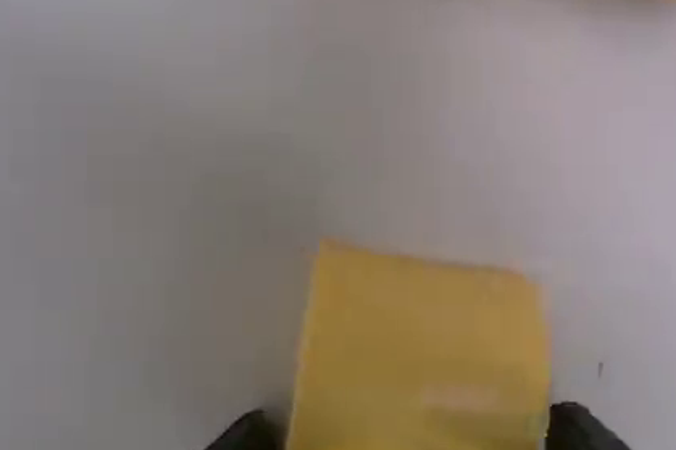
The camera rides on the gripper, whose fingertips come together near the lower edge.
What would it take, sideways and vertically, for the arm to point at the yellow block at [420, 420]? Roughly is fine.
1 millimetre to the right, 18 millimetres up
